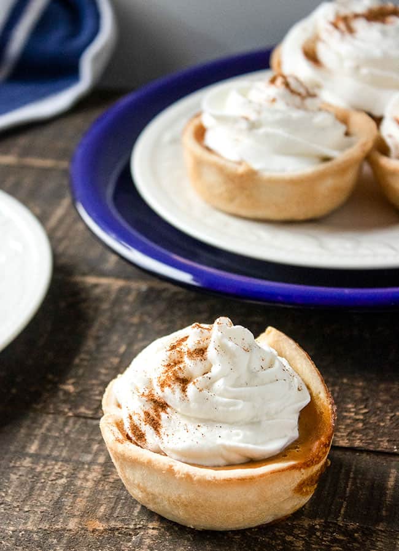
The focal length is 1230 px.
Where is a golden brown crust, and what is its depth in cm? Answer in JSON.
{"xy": [231, 482], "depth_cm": 38.2}
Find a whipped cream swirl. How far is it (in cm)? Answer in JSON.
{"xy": [211, 397], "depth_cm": 39.8}
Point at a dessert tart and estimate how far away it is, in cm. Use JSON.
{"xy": [236, 478], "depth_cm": 38.2}
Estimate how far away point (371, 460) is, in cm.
43.0
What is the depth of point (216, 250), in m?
0.527
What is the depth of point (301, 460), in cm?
39.0
